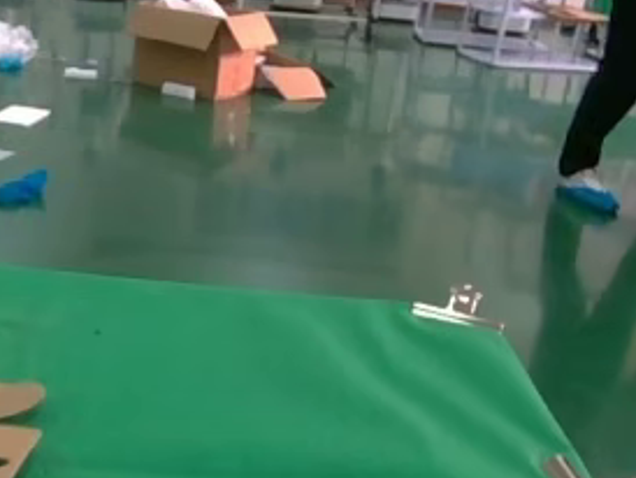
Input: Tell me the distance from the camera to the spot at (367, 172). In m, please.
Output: 3.63m
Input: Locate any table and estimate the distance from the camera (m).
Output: (321, 397), 0.67m
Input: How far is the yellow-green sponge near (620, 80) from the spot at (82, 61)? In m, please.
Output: No yellow-green sponge in view
